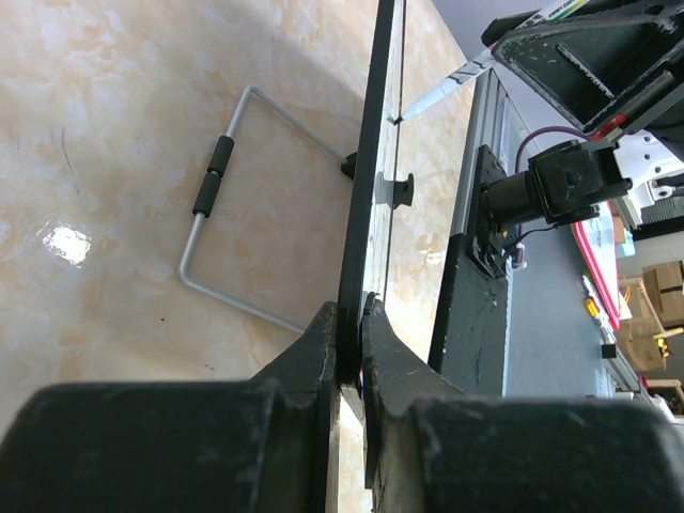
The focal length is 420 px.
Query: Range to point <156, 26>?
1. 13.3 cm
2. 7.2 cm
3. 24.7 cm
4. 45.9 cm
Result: 3.
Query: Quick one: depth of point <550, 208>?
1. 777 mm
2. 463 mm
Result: 2.
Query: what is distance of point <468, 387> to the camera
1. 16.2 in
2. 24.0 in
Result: 1.
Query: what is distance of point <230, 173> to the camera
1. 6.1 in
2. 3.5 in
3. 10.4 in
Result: 3.
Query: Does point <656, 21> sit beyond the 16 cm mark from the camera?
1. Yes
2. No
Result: 1.
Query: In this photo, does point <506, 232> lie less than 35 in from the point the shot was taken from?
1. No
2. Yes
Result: 2.
